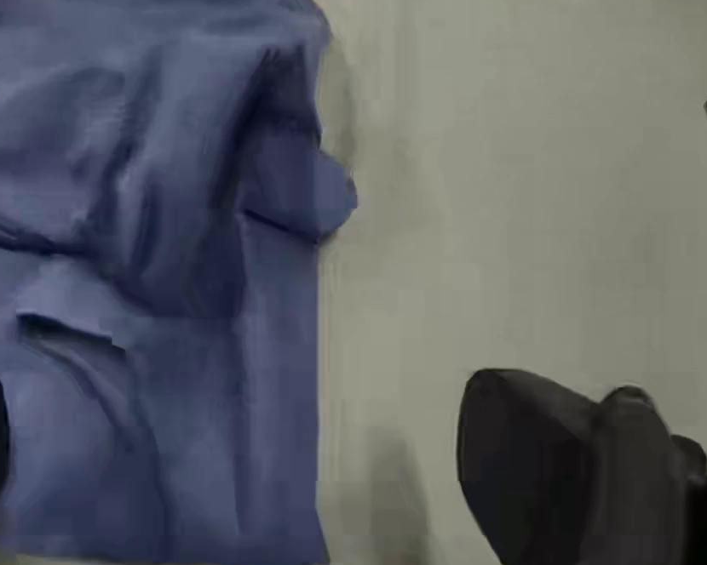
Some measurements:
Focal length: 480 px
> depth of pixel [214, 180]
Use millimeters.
149
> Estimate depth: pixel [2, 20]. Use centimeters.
19.0
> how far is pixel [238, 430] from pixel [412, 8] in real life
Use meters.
0.233
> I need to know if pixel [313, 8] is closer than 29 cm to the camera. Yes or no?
Yes
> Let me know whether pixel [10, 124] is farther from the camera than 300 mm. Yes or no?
No
